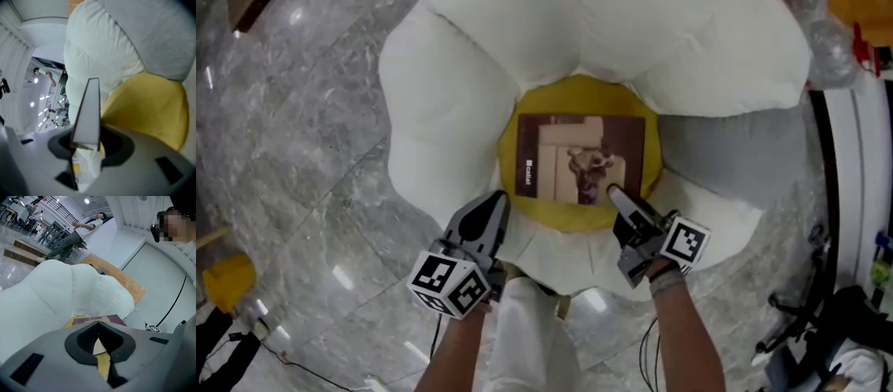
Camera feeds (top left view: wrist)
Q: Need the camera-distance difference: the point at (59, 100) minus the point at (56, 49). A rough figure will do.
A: 457 cm
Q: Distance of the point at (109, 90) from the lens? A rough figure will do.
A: 31 cm
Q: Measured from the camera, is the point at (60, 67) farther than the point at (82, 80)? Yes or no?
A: Yes
